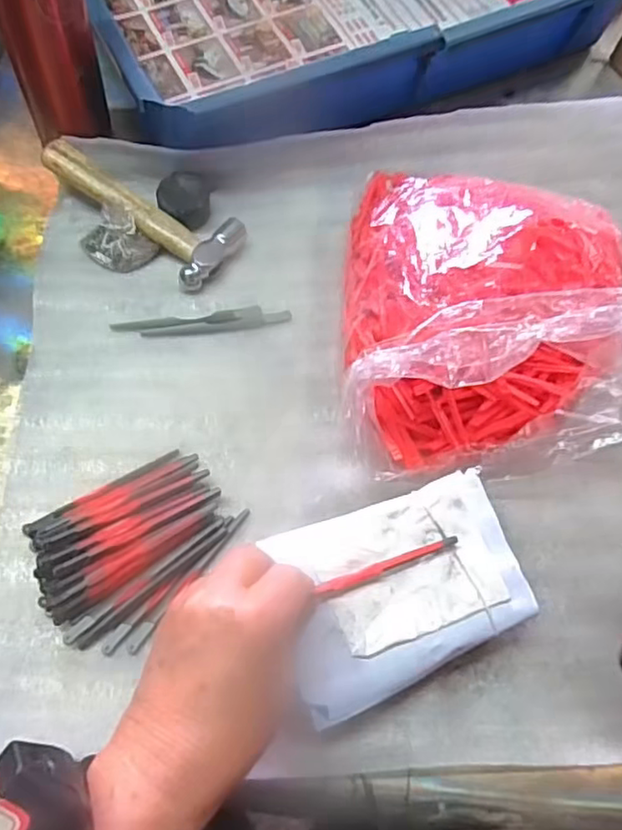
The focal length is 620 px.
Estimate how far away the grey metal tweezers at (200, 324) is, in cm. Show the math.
Edge pixels: (115, 332), (287, 311)
True span parallel to the image plane ≈ 11.9 cm
Span in the image = √((287 − 115)² + (332 − 311)²) = 173 px
Depth = focal length × true span ÷ span in the image = 620 × 11.9 ÷ 173 = 42.6 cm
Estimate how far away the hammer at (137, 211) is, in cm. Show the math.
Edge pixels: (57, 139), (211, 278)
True span parallel to the image plane ≈ 15.2 cm
Span in the image = √((211 − 57)² + (278 − 139)²) = 207 px
Depth = focal length × true span ÷ span in the image = 620 × 15.2 ÷ 207 = 45.5 cm
